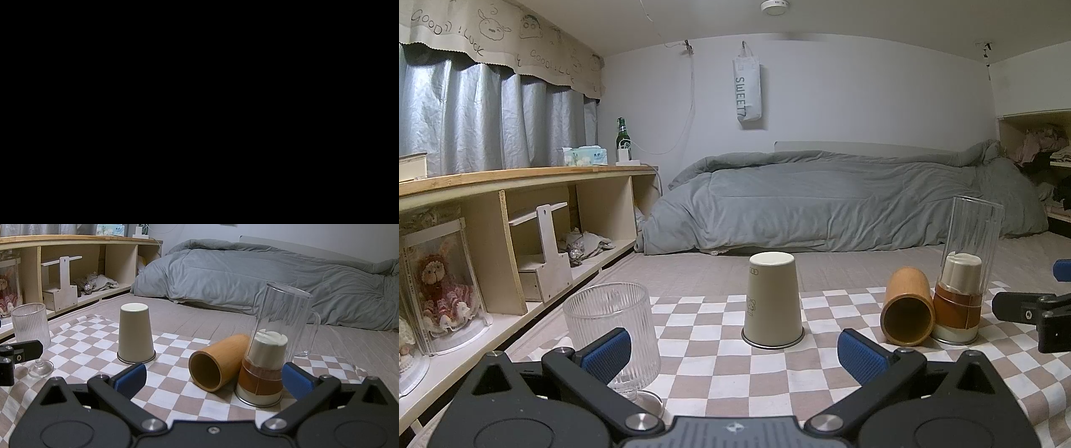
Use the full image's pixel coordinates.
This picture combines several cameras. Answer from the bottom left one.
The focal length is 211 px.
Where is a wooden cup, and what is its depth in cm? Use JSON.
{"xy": [218, 363], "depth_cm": 30.4}
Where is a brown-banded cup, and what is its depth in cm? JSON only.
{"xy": [264, 373], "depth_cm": 28.9}
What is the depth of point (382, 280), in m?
1.113
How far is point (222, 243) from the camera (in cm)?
131.1
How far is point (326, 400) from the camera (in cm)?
6.8
